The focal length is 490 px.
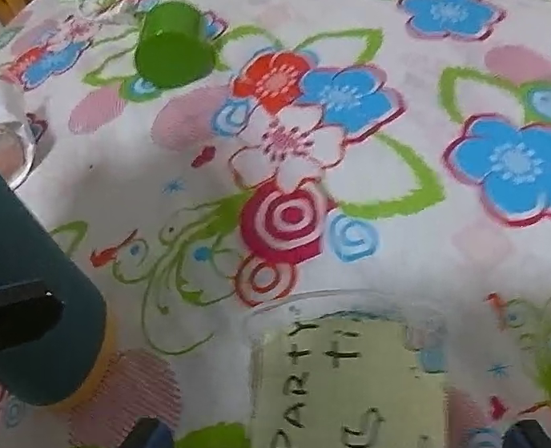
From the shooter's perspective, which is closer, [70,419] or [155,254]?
[70,419]

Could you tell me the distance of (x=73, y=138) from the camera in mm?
336

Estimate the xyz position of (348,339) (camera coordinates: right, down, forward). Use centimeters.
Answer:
(2.0, 3.1, 13.1)

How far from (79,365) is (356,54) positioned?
264 millimetres

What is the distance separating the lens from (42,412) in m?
0.209

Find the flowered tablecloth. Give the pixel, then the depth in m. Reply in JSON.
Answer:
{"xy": [501, 164], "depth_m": 0.247}

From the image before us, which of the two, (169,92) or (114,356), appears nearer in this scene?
(114,356)

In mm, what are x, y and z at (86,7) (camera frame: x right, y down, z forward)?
(-220, -252, 501)

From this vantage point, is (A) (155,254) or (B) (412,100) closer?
(A) (155,254)

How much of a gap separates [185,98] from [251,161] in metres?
0.088

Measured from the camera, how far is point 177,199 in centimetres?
27.3

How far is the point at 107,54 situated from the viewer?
40.5 centimetres

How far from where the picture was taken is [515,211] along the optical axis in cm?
22.6

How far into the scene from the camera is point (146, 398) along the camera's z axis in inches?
8.04

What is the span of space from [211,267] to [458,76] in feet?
0.655

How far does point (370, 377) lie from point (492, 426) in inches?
3.20

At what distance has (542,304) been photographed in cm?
19.3

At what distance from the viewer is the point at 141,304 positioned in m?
0.235
